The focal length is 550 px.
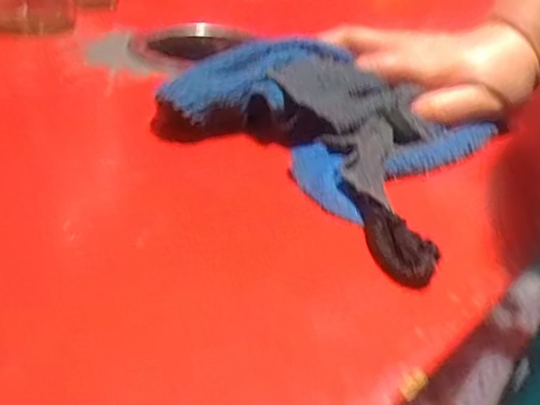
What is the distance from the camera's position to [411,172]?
26.6cm

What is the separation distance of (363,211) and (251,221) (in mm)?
99

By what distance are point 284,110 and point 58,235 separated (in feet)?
0.69

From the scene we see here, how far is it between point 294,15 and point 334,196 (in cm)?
57.4

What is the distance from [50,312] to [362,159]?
283 millimetres

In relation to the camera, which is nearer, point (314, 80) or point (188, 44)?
point (314, 80)

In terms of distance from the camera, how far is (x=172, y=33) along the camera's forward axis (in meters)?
0.45

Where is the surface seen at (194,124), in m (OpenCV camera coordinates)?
(-0.037, -0.038, 0.270)

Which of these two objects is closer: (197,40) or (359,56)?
(359,56)

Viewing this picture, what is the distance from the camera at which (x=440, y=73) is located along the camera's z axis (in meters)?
0.31

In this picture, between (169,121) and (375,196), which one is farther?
(169,121)

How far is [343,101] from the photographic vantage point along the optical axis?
11.02 inches

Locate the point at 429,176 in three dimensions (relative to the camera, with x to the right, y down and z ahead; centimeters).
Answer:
(7.9, -1.3, 27.0)

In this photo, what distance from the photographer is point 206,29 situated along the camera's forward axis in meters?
0.46

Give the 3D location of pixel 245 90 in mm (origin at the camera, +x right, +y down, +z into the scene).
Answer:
(-12, -57, 279)

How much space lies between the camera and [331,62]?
312 millimetres

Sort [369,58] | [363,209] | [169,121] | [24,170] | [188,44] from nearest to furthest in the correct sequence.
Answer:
[363,209] → [169,121] → [369,58] → [24,170] → [188,44]

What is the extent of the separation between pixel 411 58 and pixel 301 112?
8.6 centimetres

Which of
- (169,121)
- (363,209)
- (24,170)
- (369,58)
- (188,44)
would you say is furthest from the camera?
(188,44)

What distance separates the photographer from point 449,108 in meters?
0.30

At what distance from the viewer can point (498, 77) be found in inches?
12.13

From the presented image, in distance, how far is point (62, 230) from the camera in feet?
1.27

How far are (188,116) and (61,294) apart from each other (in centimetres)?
20.8
